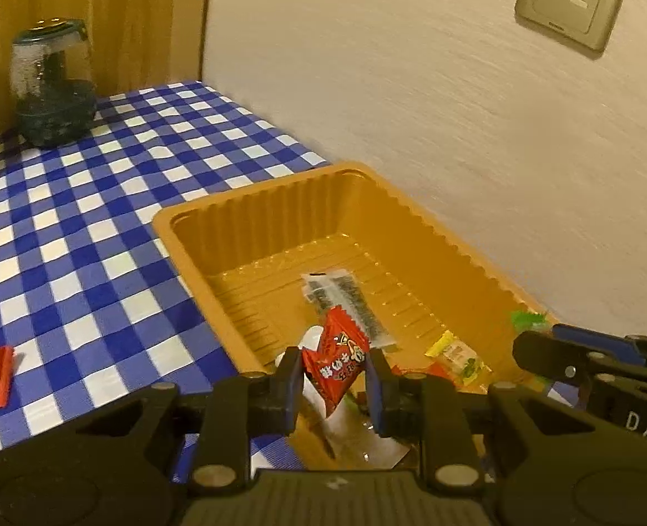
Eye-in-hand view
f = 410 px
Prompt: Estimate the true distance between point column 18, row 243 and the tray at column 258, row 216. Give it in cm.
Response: ~25.1 centimetres

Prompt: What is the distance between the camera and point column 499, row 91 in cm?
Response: ~32.3 centimetres

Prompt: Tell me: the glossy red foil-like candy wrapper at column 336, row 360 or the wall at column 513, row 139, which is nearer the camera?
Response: the glossy red foil-like candy wrapper

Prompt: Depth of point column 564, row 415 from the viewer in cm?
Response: ~7.4 centimetres

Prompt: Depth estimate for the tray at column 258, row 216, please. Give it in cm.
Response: ~34.7 centimetres

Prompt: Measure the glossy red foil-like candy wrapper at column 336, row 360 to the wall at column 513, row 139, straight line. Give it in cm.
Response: ~28.7 centimetres

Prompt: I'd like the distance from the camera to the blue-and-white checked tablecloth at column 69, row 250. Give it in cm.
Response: ~34.0 centimetres

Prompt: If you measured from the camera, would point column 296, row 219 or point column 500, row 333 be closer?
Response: point column 500, row 333

